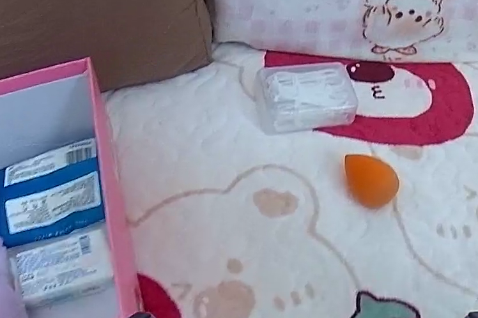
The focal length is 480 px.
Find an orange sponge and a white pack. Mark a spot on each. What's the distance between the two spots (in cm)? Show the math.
Orange sponge: pixel (369, 181), depth ≈ 40.1 cm
White pack: pixel (61, 269), depth ≈ 33.0 cm
Gap in the image plane ≈ 25.0 cm
Depth gap = 40.1 − 33.0 = 7.1 cm
Distance = √(gap in the image plane² + depth gap²) = √(25.0² + 7.1²) = 26.0 cm
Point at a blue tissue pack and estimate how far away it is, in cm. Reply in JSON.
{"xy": [47, 196], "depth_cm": 35.9}
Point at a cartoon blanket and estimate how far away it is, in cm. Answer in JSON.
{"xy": [275, 271], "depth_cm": 38.0}
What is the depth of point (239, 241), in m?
0.388
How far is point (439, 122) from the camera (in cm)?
48.0
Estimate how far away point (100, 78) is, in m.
0.413
